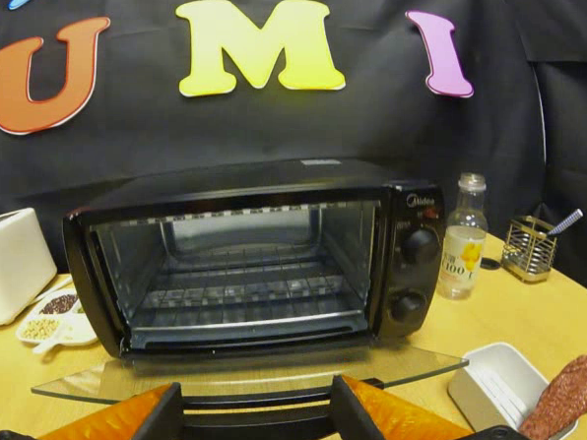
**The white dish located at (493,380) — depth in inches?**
8.7

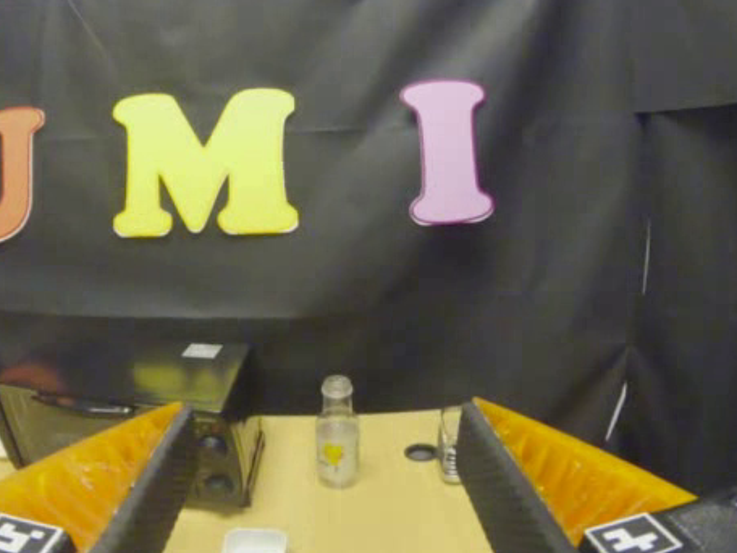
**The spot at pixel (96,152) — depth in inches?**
33.3

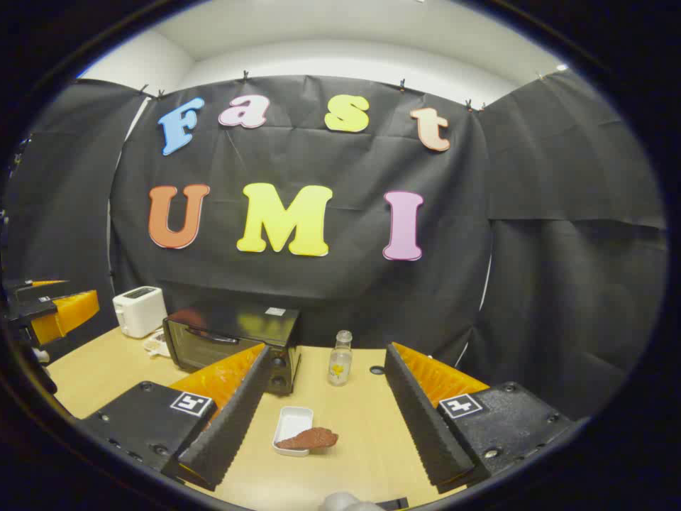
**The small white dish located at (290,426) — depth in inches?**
13.0

